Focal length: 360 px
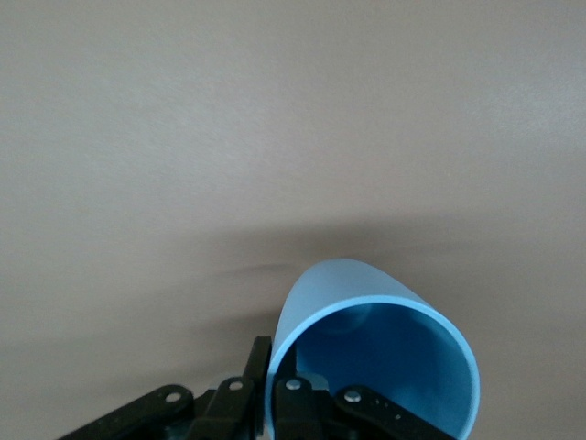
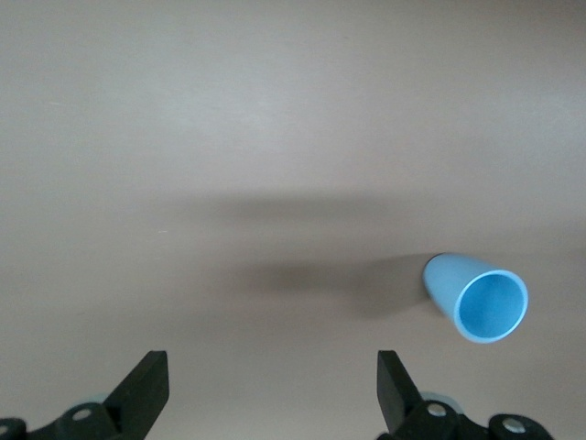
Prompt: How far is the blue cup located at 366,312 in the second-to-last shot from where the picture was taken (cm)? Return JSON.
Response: {"estimate_cm": 23.7}

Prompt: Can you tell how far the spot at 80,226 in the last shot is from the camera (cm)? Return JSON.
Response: {"estimate_cm": 40.6}

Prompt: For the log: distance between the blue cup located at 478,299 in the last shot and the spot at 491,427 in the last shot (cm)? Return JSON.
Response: {"estimate_cm": 38.1}

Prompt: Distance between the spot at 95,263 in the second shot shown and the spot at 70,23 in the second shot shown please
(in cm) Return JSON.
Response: {"estimate_cm": 25.9}

